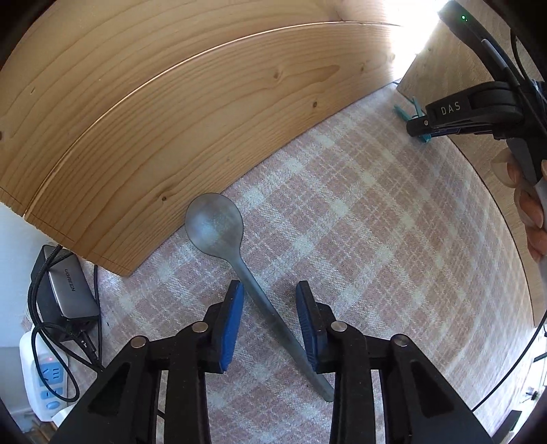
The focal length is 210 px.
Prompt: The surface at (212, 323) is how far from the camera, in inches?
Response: 3.2

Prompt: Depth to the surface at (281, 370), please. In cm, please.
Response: 11.0

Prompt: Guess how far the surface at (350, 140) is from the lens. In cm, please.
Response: 15.9

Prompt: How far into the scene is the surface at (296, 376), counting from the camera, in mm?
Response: 109

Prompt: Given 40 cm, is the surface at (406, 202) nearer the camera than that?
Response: yep

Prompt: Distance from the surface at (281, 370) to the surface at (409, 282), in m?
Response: 0.110

